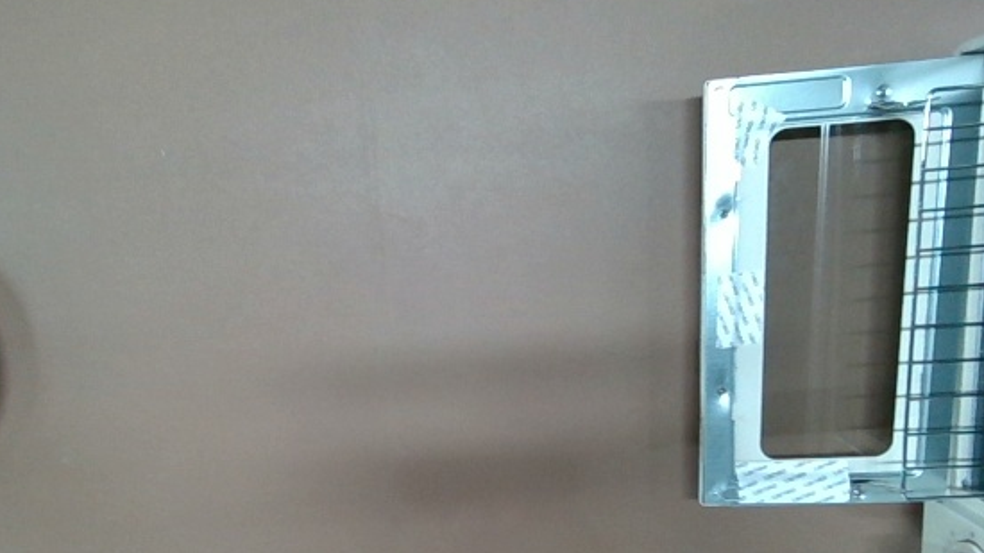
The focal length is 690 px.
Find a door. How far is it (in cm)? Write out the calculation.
Location: (729, 303)
Endpoints: (841, 68), (841, 503)
Size in pixels = 503 − 68 = 435 px
Actual size ≈ 28.9 cm
Depth = focal length × actual size ÷ size in pixels = 690 × 28.9 ÷ 435 = 45.8 cm
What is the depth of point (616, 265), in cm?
50.0
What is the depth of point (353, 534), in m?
0.56
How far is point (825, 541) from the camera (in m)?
0.53
